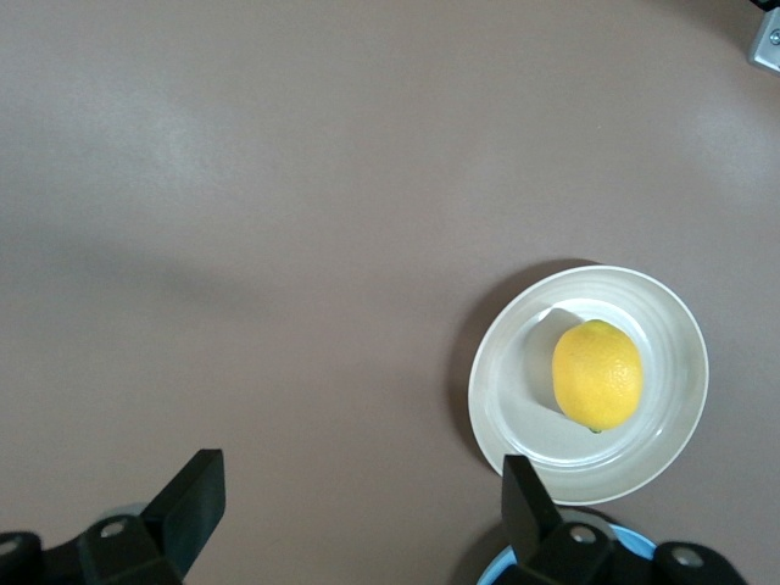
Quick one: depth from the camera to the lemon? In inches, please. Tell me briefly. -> Maybe 13.0 inches.
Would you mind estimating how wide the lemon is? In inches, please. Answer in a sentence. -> I'd put it at 2.4 inches.
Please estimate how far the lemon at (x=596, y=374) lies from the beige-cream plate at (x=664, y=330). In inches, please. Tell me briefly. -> 3.8 inches
